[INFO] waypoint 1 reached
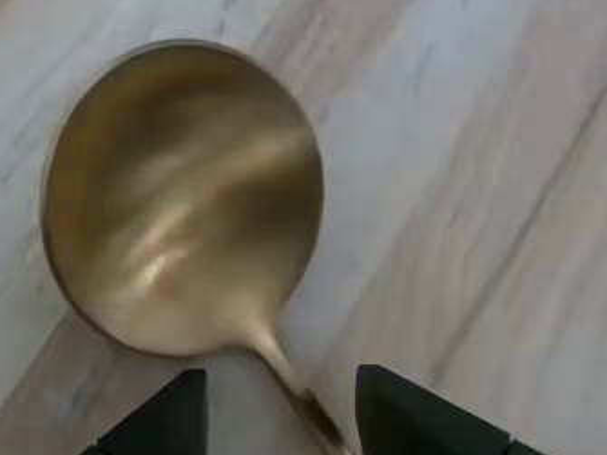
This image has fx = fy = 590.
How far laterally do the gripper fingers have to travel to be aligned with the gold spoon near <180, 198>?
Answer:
1.7cm left.
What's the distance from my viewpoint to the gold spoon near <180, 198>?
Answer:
9.8cm.
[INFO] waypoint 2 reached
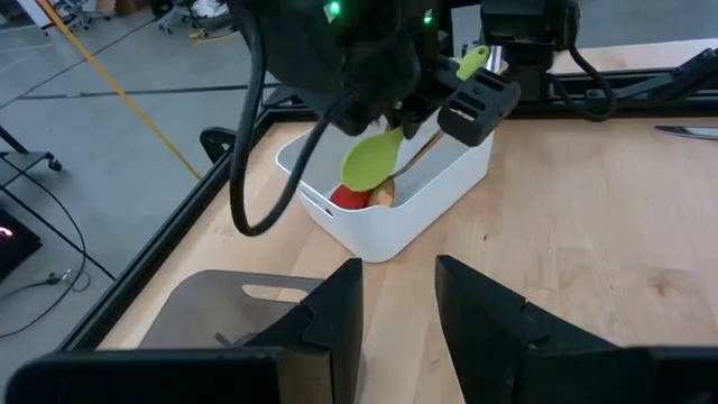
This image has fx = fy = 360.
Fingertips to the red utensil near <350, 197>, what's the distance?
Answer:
25.6cm.
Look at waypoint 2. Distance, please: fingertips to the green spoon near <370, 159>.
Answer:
22.9cm.
